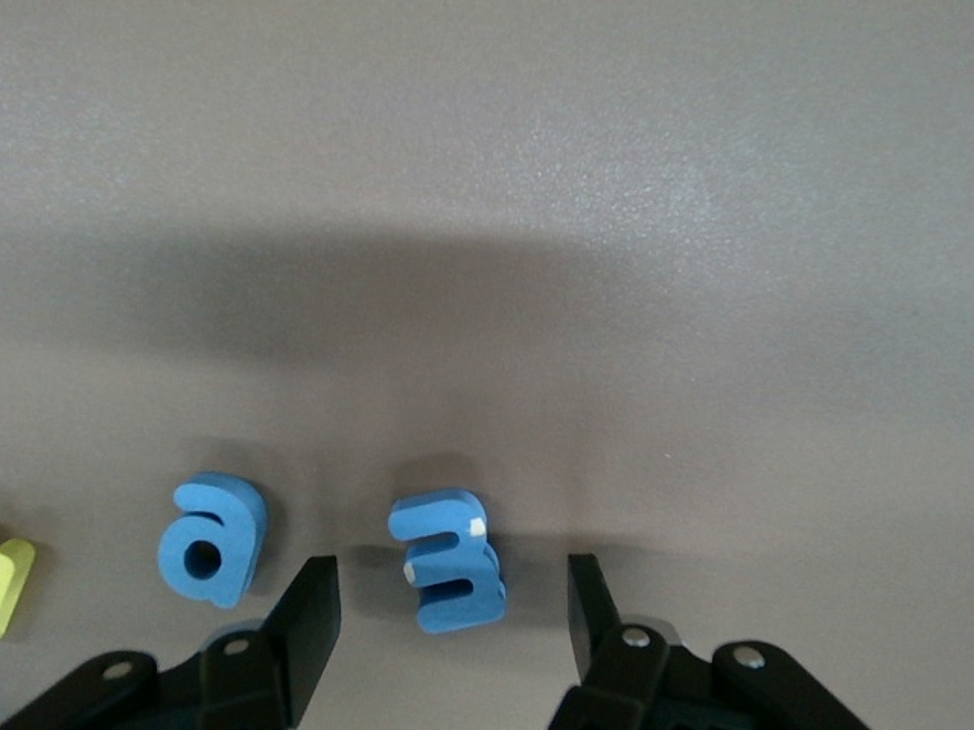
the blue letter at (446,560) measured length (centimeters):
4
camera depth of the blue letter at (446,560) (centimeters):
15
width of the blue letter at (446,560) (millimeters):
24
